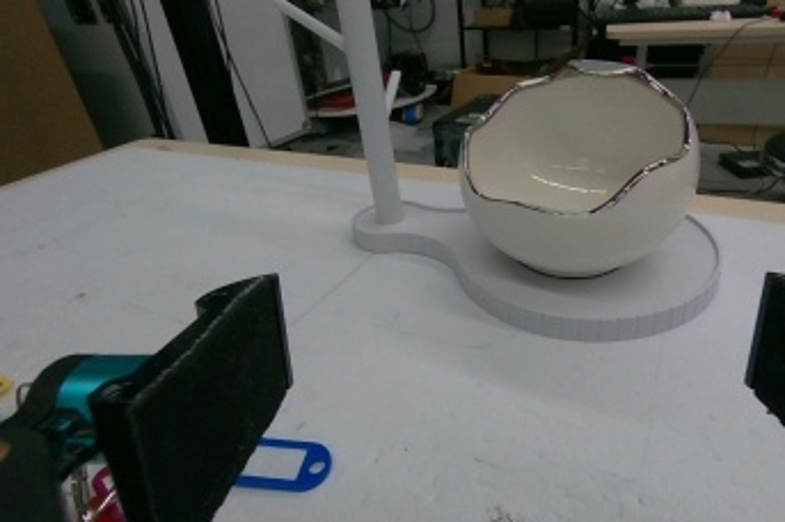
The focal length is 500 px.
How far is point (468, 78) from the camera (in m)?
2.497
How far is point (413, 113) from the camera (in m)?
2.873
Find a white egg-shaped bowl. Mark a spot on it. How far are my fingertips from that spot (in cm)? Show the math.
Where the fingertips would meet: at (503, 303), depth: about 11.2 cm
White egg-shaped bowl: at (580, 165), depth: about 32.9 cm
Ahead = object depth - fingertip depth = 32.9 - 11.2 = 21.7 cm
Right of the fingertips: about 6.8 cm
Down from the fingertips: about -7.8 cm
Distance = sqrt(ahead^2 + right^2 + down^2) = sqrt(21.7^2 + 6.8^2 + (-7.8)^2) = 24.0 cm
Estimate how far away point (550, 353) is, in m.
0.260
